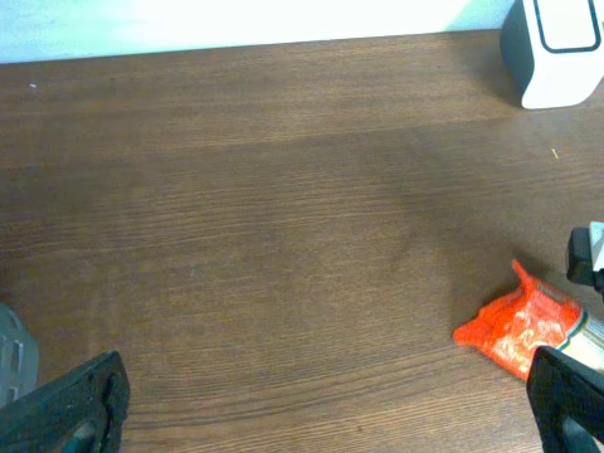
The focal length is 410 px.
(1) How far is the surface at (40, 420) from me, looking through this camera?
Solution: 7 centimeters or so.
(2) how far the surface at (279, 88) from the surface at (535, 195)
Solution: About 31 centimeters.
(3) Who is nearer to the camera, the surface at (52, 101) or the surface at (16, 268)?
Solution: The surface at (16, 268) is nearer the lens.
(4) Are the camera and the surface at (279, 88) separated by more than 30 centimeters? Write 1 for yes and 0 for no.
Solution: 1
(5) Estimate how far from the lens the surface at (535, 195) is.
Solution: Estimated at 42 centimeters.
